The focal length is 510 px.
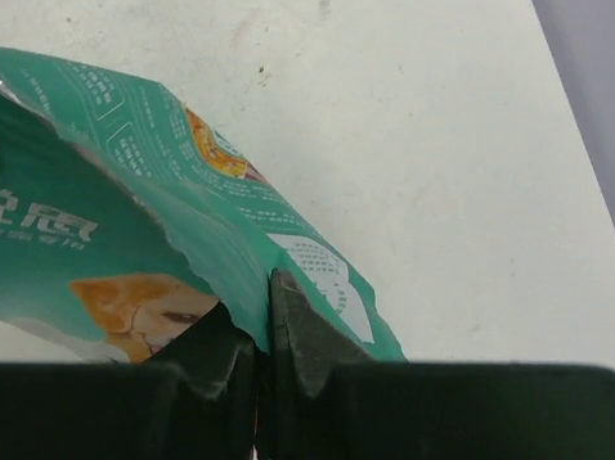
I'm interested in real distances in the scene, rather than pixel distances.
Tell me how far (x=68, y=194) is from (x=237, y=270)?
0.143 feet

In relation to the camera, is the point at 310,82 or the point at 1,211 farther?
the point at 310,82

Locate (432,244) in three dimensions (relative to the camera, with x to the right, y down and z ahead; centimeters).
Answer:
(13.4, 1.6, 55.4)

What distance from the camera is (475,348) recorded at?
585 mm

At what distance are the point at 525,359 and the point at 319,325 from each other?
59.2 cm

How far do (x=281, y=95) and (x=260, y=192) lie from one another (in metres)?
0.220

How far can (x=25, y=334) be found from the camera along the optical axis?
0.401 metres

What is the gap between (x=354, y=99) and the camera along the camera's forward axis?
0.508 meters

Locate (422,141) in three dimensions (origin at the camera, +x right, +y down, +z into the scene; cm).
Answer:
(12.2, -9.4, 54.2)

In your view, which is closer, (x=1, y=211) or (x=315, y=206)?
(x=1, y=211)

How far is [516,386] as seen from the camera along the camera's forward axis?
0.034m

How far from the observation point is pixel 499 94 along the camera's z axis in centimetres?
57.9

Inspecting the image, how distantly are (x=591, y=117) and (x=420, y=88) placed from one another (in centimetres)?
24.8

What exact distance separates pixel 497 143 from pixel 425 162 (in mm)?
100

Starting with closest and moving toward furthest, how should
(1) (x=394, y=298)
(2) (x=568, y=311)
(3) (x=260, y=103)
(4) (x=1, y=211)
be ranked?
(4) (x=1, y=211)
(3) (x=260, y=103)
(1) (x=394, y=298)
(2) (x=568, y=311)

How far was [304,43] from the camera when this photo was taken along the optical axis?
483 mm

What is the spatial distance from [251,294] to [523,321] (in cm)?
57.1

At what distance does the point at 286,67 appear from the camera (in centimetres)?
47.8

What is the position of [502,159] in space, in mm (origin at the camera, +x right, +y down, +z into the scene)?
(221, -80, 586)

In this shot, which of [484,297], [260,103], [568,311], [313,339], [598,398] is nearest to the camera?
[598,398]

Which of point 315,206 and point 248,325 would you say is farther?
point 315,206

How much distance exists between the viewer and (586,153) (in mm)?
636

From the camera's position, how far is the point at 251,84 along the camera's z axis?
46.5 centimetres
